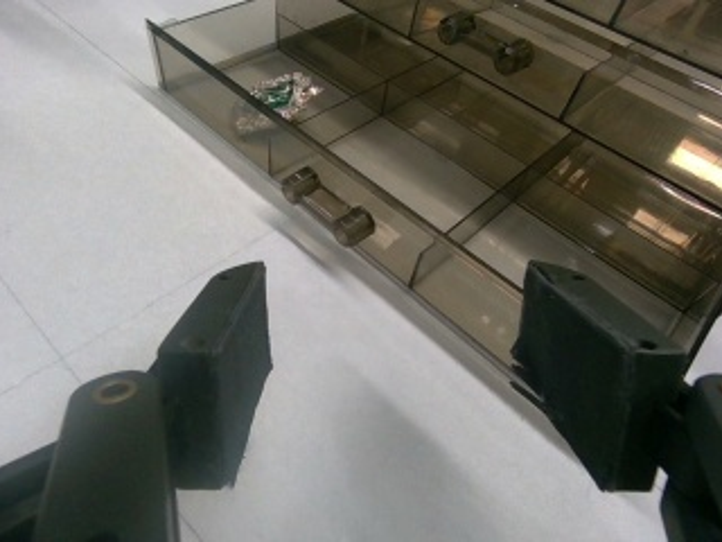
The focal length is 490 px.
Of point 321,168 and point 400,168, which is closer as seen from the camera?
point 321,168

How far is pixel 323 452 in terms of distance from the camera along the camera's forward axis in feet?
0.423

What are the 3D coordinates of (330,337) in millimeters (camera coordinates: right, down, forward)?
(-9, 20, 151)

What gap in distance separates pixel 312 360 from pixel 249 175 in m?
0.084

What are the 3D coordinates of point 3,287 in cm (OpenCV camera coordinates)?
(-10.8, 0.5, 14.5)

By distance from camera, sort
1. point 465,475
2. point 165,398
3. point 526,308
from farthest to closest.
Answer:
1. point 465,475
2. point 526,308
3. point 165,398

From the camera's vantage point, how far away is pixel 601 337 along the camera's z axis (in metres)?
0.074

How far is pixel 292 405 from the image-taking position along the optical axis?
136 mm

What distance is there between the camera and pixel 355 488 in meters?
0.124

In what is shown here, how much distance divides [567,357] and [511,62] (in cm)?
12.3

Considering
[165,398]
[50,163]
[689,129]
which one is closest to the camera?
[165,398]

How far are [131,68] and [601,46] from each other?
0.649 ft

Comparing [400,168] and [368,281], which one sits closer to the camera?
[368,281]

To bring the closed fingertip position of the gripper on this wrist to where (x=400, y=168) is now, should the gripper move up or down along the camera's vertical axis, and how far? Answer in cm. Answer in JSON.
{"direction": "up", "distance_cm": 4.9}

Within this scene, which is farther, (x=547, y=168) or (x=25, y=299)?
(x=547, y=168)

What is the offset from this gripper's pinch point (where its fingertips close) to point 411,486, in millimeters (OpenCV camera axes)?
(7, 49, 14)

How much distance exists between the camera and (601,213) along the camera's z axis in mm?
183

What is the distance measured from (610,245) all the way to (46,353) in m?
0.192

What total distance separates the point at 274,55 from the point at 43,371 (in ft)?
0.607

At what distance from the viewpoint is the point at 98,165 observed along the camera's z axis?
183 millimetres

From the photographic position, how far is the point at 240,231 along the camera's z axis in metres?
0.172

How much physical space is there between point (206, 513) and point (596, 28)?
0.583 ft

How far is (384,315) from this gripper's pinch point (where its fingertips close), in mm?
47

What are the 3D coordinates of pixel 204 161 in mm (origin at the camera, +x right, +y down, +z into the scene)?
(-62, -43, 193)

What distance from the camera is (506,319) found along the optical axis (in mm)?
138

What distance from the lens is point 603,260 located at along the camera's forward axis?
186 mm

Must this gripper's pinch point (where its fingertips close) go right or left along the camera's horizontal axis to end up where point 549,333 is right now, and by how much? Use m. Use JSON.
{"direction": "right", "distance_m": 0.027}
